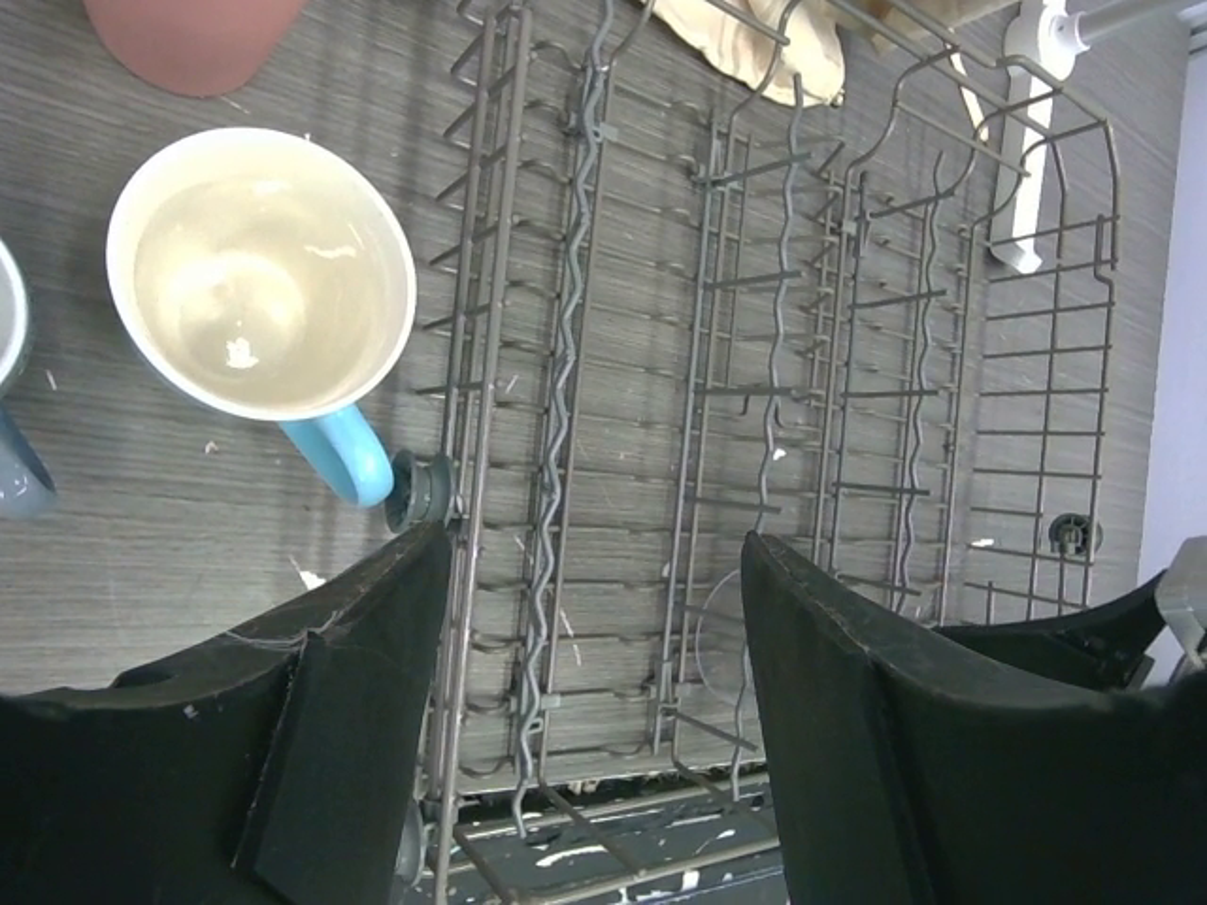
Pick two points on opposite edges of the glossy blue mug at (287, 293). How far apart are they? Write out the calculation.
Actual span ≈ 8.0 cm
Opposite edges: (212, 406), (364, 179)
Span in pixels = √((364 − 212)² + (406 − 179)²) = 273 px
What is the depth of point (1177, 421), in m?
0.743
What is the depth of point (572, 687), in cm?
38.4
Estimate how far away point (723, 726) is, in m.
0.440
